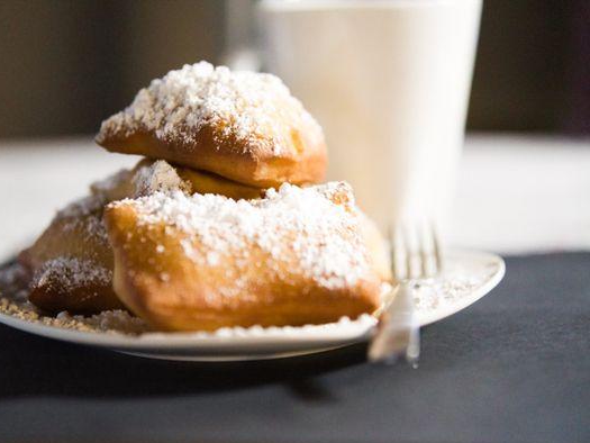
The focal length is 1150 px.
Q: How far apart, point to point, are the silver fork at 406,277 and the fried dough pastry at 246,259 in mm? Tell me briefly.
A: I'd say 108 millimetres.
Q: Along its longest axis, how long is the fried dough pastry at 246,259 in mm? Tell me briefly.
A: Somewhere around 77 millimetres.
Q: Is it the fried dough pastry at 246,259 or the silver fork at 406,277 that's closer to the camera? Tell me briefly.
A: It looks like the fried dough pastry is nearer.
